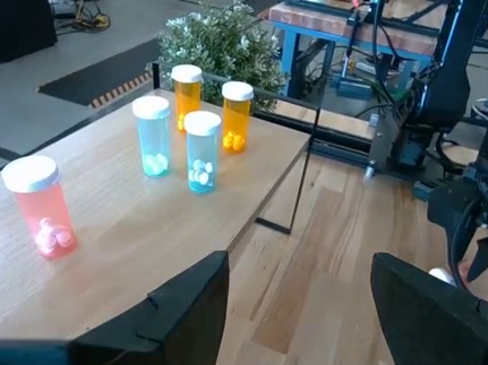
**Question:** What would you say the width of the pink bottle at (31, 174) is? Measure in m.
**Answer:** 0.024

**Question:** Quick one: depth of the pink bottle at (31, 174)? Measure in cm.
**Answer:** 20.0

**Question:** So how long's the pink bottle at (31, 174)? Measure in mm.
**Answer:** 65

